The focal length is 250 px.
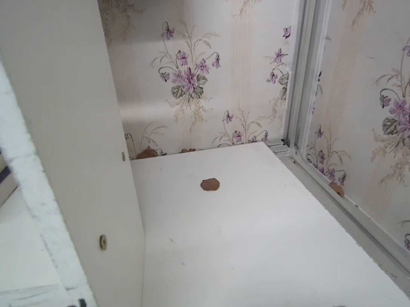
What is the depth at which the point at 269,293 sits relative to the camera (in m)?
0.24

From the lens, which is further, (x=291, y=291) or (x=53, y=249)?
(x=291, y=291)

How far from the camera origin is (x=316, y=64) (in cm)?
49.4

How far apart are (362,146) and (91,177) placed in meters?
0.42

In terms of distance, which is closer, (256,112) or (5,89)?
(5,89)

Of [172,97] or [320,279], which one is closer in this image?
[320,279]

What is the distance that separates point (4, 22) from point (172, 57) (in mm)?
416

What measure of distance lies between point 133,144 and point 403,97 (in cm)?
44.6

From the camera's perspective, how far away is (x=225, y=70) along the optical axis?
1.650 feet

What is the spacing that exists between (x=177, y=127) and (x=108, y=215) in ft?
1.25

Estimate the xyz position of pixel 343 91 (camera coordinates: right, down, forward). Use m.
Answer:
(0.233, -0.095, 0.442)

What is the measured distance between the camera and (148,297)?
0.766 ft

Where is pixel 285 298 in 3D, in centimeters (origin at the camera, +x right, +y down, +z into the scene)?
(7.6, 12.8, 23.2)

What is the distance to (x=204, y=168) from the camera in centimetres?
44.4

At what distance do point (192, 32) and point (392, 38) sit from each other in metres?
0.30

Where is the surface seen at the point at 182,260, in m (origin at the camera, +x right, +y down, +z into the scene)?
(-0.024, 0.111, 0.274)

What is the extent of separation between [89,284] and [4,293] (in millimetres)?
36

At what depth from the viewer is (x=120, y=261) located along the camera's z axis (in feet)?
0.55

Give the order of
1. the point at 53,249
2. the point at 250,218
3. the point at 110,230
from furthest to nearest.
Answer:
the point at 250,218, the point at 110,230, the point at 53,249

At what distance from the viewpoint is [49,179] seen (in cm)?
8.7

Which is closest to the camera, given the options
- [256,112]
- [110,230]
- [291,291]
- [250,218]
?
[110,230]

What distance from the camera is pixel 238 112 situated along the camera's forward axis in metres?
0.54

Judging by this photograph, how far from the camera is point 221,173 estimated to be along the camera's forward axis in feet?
1.40
